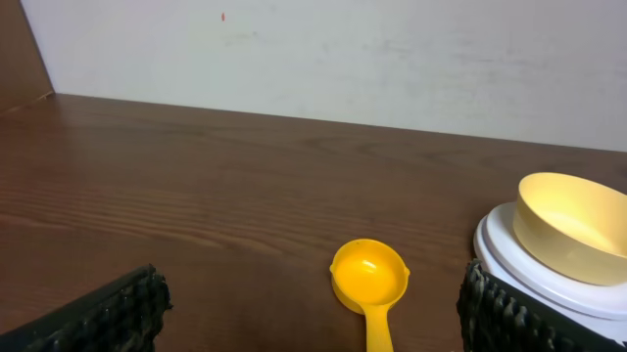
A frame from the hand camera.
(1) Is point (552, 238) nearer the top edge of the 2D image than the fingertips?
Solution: Yes.
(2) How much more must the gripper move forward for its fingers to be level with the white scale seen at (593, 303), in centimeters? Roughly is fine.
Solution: The white scale seen at (593, 303) is 12 cm ahead.
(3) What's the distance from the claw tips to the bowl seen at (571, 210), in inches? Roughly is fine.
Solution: The fingertips are 14 in from the bowl seen at (571, 210).
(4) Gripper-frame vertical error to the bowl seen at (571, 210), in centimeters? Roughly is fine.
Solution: The up/down offset of the bowl seen at (571, 210) from the tool axis, in the gripper's frame, is 10 cm down.
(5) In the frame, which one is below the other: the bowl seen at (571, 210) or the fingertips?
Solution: The fingertips appear below the bowl seen at (571, 210) in the frame.
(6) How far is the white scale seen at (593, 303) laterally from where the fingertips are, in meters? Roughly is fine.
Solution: For the white scale seen at (593, 303): 0.23 m right.
